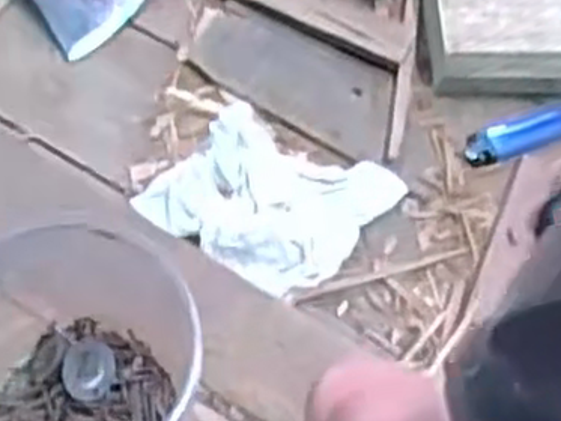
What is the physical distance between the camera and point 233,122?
701 millimetres

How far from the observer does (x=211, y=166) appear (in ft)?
2.262

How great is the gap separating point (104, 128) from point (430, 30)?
0.782 ft

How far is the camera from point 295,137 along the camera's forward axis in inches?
27.96

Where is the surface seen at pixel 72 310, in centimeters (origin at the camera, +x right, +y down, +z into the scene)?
(-10.4, 5.0, 52.0)

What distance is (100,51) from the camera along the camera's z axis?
725 millimetres

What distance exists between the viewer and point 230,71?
2.370ft

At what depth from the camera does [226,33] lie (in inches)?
28.82

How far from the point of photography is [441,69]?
2.380 feet

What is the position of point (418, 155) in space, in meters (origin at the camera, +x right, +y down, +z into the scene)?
(0.091, -0.037, 0.718)

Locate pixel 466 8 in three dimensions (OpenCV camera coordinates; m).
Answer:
(0.125, -0.138, 0.729)

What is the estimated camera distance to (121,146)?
0.691m

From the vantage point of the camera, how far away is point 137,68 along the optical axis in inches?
28.33
